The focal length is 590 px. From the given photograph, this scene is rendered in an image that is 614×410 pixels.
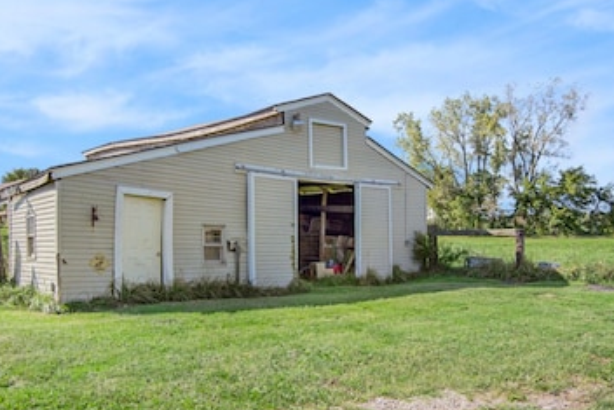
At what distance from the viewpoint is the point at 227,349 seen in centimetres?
609

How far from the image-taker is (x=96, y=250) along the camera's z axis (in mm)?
10764

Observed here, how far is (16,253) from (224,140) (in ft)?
16.4

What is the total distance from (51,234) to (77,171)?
1261 mm

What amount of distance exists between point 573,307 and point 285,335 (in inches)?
190

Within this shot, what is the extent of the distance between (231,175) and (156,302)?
3359 millimetres

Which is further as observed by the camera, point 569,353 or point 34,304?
point 34,304

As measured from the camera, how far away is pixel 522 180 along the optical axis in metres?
38.0

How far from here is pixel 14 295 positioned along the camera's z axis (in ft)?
36.8

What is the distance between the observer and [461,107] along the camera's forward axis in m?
39.2

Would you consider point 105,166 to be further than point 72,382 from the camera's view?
Yes

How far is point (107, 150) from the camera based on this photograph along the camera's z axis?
1755 centimetres

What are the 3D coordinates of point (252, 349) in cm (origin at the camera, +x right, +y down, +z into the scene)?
(-57, 149, 610)

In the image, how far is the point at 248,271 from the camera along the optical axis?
42.6 feet

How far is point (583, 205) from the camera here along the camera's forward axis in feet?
118

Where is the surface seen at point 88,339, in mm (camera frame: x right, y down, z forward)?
(-2494, 1527, 6731)

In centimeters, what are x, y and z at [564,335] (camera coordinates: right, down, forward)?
(291, 148, 670)

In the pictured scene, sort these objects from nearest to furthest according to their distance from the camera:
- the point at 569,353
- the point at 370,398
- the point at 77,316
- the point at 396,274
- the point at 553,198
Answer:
1. the point at 370,398
2. the point at 569,353
3. the point at 77,316
4. the point at 396,274
5. the point at 553,198

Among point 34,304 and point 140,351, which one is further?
point 34,304

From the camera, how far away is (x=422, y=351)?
5960 mm

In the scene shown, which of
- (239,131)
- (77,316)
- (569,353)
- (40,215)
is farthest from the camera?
(239,131)

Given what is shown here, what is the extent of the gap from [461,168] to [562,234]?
7.84 meters

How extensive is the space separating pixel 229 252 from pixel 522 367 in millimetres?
8299
